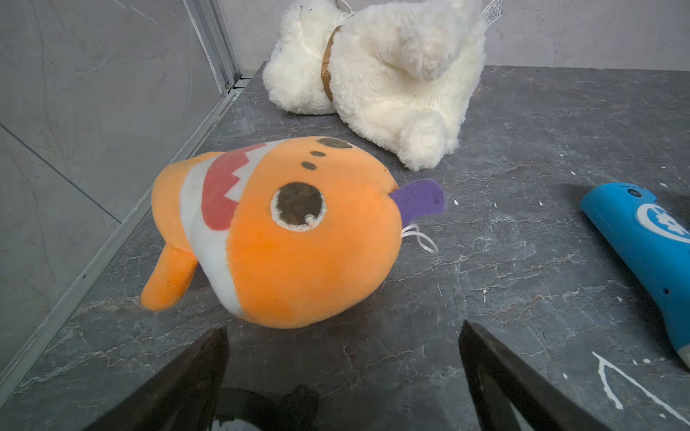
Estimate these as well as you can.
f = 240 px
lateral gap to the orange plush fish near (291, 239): 0.021 m left
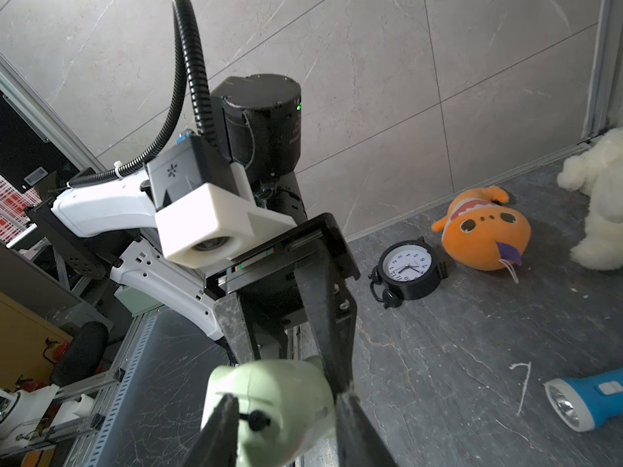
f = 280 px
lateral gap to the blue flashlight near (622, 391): 0.338 m right
